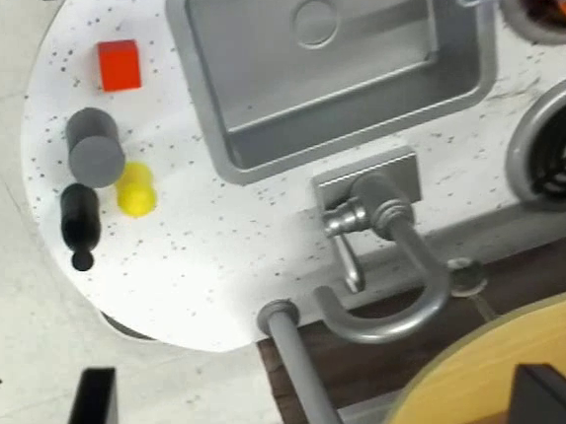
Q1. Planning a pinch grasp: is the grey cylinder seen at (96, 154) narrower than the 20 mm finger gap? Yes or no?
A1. No

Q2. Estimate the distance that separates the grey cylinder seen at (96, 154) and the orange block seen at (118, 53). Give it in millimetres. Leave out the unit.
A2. 80

